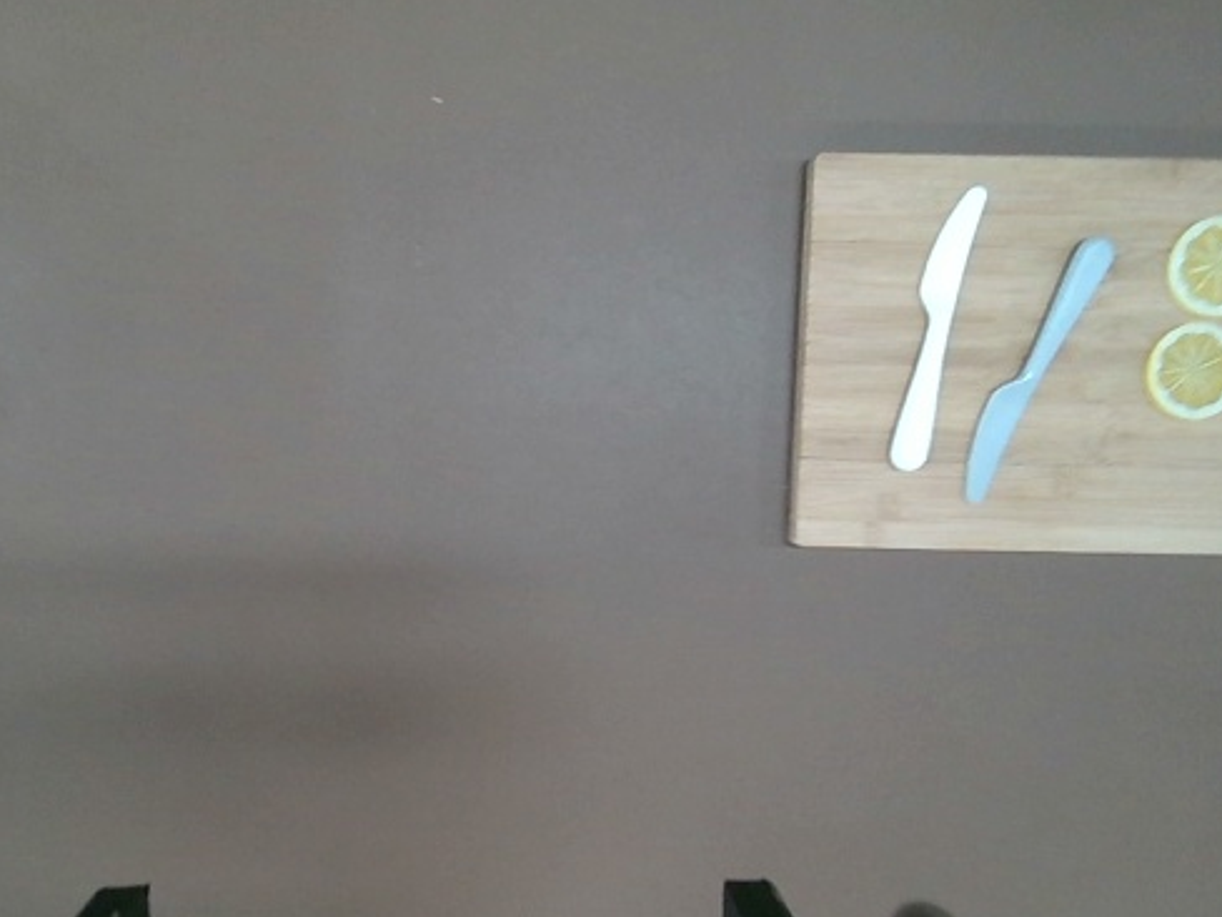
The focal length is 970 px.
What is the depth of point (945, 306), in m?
0.590
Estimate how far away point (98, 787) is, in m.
0.650
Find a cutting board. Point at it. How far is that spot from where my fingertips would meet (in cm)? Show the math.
Where the fingertips would meet: pixel (437, 898), depth ≈ 16.4 cm
Cutting board: pixel (1105, 477), depth ≈ 60.5 cm
Forward = object depth − fingertip depth = 60.5 − 16.4 = 44.1 cm
Right of the fingertips ≈ 39.1 cm
Down from the fingertips ≈ -10.3 cm
Straight-line distance = √(forward² + right² + down²) = √(44.1² + 39.1² + (-10.3)²) = 59.8 cm
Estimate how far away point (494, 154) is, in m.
0.596
